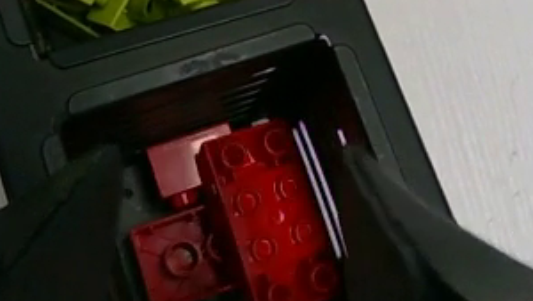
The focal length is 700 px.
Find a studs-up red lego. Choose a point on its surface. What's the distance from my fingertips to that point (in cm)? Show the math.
Where the fingertips would meet: at (228, 163), depth ≈ 14.9 cm
Studs-up red lego: at (263, 209), depth ≈ 23.7 cm
Forward = object depth − fingertip depth = 23.7 − 14.9 = 8.8 cm
Right of the fingertips ≈ 0.8 cm
Down from the fingertips ≈ 2.5 cm
Straight-line distance = √(forward² + right² + down²) = √(8.8² + 0.8² + 2.5²) = 9.2 cm
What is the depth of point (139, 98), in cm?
18.3
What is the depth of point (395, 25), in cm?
34.0
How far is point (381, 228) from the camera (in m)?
0.099
